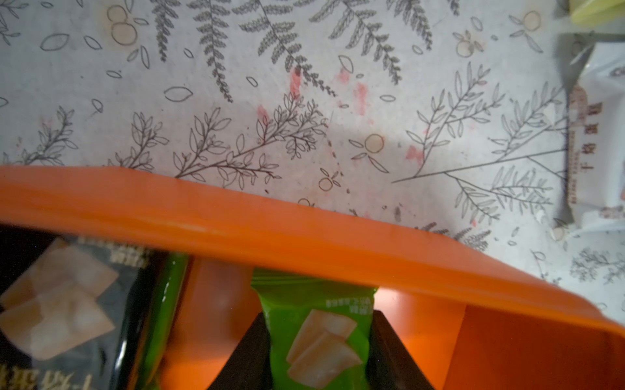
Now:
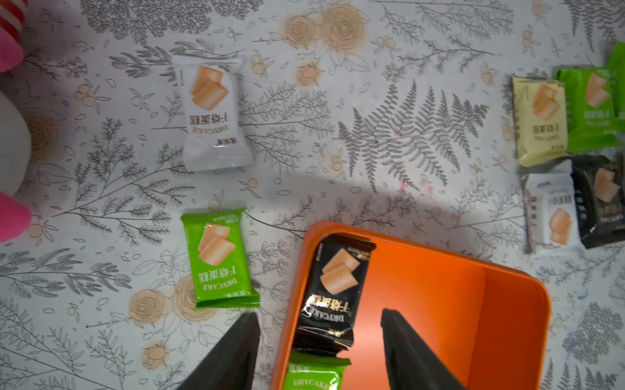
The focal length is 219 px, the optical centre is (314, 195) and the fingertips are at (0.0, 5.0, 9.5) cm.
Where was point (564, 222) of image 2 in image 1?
out of view
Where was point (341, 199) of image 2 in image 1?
[144, 118]
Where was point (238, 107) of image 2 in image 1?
out of view
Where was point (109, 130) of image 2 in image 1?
out of view
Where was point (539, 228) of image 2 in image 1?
[600, 174]
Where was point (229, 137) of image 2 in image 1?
out of view
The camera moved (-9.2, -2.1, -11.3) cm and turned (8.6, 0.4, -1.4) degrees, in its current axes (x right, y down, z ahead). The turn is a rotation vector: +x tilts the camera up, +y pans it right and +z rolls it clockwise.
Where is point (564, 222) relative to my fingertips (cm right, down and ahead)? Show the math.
Match in image 1: out of view, so can't triangulate
Depth by eye: about 21.1 cm
Right of the camera: about 24.1 cm
Down from the camera: about 2.4 cm
From the fingertips = (right, down, depth) - fingertips = (24.1, 2.4, 21.1) - (0.0, 5.0, 9.5) = (24.1, -2.6, 11.6) cm
Between the fingers? no
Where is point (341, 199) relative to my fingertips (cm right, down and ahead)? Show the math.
Match in image 1: (144, 118)
Lens distortion: small
With the camera's turn undone = (144, 118) rotated by (-8.6, -0.4, 1.4) degrees = (150, 149)
Shift in x = 150 - 341 = -191 px
Pixels from centre = 150 - 314 = -164 px
Depth = (focal length * move right - pixels from centre * move ahead) / shift = (219 * (-9.2) - (-164) * (-11.3)) / (-191) = (-2014.8 - 1853.2) / (-191) = -3868 / (-191) = 20.3 cm
Right of the camera = (x - centre x) * depth / focal length = (341 - 314) * 20.3 / 219 = 2.5 cm
Down from the camera = (y - centre y) * depth / focal length = (199 - 195) * 20.3 / 219 = 0.4 cm
From the fingertips = (right, down, depth) - fingertips = (2.5, 0.4, 20.3) - (0.0, 5.0, 9.5) = (2.5, -4.6, 10.8) cm
Between the fingers? no
